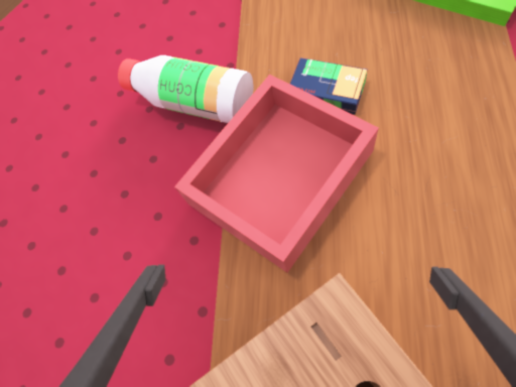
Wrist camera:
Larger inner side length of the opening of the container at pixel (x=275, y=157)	113mm
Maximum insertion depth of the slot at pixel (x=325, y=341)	4mm
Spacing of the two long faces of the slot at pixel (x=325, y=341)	5mm
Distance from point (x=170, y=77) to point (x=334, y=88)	147mm
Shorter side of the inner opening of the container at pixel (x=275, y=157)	90mm
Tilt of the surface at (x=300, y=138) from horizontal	0 degrees
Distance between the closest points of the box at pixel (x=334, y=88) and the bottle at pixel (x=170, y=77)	33mm
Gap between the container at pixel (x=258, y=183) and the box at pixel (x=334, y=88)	5mm
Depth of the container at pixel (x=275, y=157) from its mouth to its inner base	28mm
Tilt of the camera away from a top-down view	25 degrees
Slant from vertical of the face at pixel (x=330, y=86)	90 degrees
